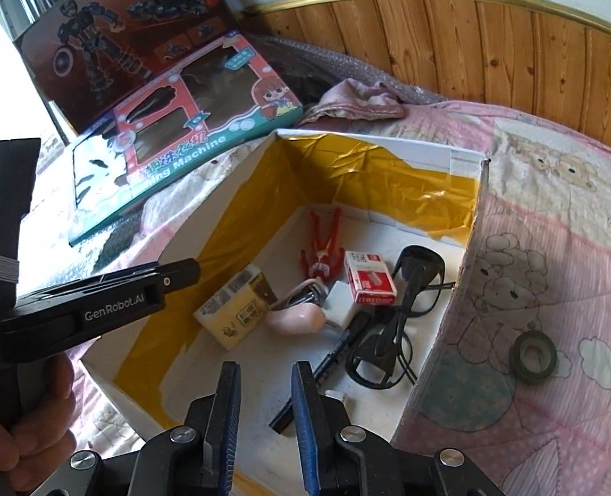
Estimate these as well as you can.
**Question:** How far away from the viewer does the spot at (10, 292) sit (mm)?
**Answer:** Its depth is about 92 millimetres.

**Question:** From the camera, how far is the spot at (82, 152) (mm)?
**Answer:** That's 576 millimetres.

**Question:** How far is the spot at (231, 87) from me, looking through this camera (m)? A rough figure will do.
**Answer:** I'd say 0.54 metres.

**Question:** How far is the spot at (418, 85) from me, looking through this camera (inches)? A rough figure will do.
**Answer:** Looks like 22 inches.

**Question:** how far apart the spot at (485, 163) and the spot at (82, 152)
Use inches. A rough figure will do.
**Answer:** About 29 inches apart.

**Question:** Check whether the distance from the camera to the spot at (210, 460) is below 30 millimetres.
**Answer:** nope

